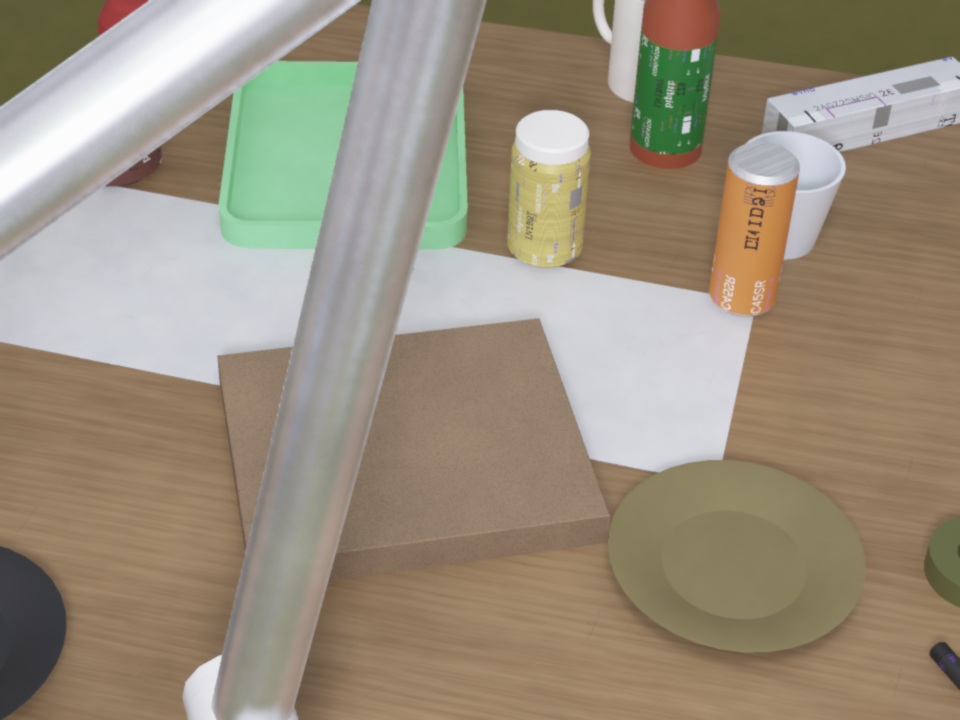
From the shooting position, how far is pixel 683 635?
3.734 ft

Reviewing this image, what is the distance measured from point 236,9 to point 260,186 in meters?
0.902

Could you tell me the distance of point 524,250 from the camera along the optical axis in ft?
4.669

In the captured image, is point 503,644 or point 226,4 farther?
point 503,644

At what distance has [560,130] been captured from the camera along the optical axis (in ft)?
4.510

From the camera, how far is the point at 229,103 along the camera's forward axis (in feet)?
5.237

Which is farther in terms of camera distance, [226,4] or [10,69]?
[10,69]

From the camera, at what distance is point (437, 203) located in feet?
4.888

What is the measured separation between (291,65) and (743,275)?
1.579 ft

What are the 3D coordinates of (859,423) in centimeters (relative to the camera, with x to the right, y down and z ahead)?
(27.8, 4.6, 131.3)

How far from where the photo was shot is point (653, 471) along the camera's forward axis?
1.269 m

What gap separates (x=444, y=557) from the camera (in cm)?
119.2

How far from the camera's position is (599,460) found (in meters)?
1.276

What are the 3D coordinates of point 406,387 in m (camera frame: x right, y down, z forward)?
(-0.053, 0.020, 1.285)

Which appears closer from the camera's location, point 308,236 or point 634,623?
point 634,623

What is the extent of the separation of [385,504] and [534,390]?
0.154 meters

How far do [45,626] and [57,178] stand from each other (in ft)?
1.951
